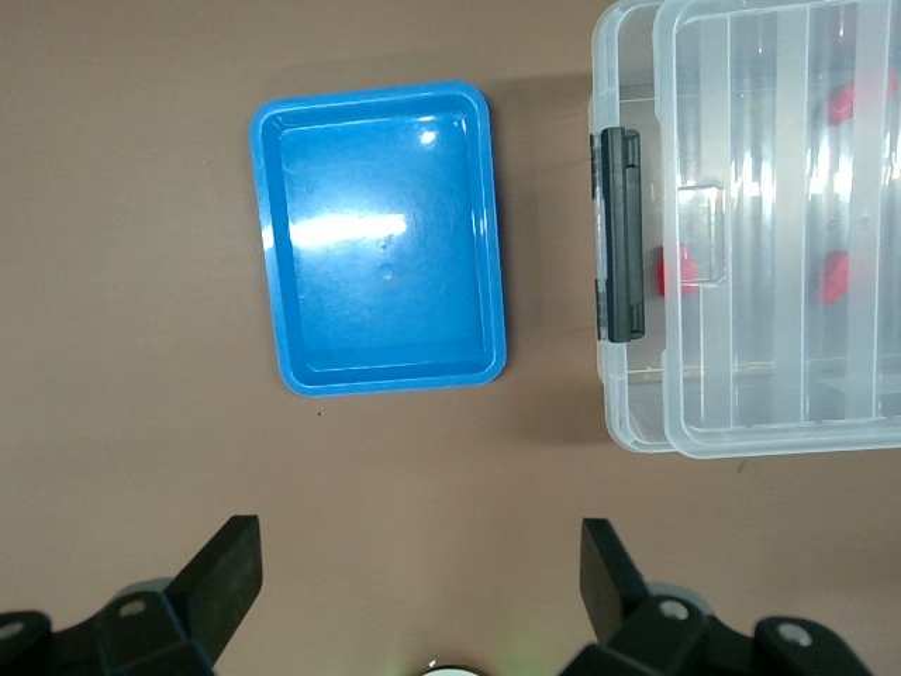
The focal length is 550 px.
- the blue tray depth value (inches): 24.5
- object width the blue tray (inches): 10.3
